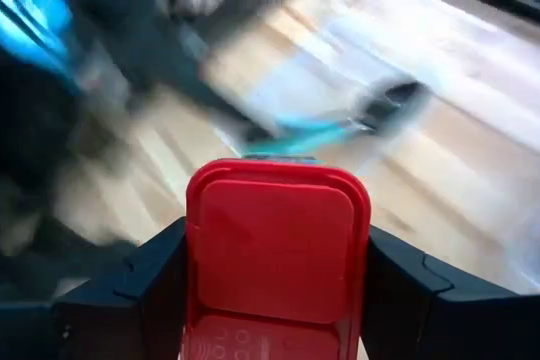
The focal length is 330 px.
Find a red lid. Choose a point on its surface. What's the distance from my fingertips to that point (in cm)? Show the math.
Where the fingertips would meet: pixel (270, 233), depth ≈ 10.9 cm
Red lid: pixel (279, 214), depth ≈ 8.0 cm
Ahead = object depth - fingertip depth = 8.0 - 10.9 = -2.9 cm
Right of the fingertips ≈ -0.1 cm
Down from the fingertips ≈ -1.0 cm
Distance = √(ahead² + right² + down²) = √((-2.9)² + (-0.1)² + (-1.0)²) = 3.1 cm
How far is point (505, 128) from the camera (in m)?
0.331
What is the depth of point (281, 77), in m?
0.440
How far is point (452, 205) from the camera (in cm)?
31.9
